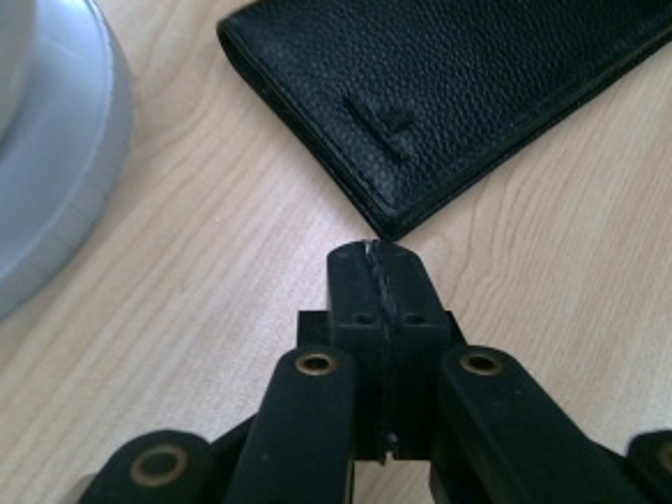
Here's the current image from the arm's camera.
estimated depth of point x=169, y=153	16 cm
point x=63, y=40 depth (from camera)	16 cm
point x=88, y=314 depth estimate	14 cm
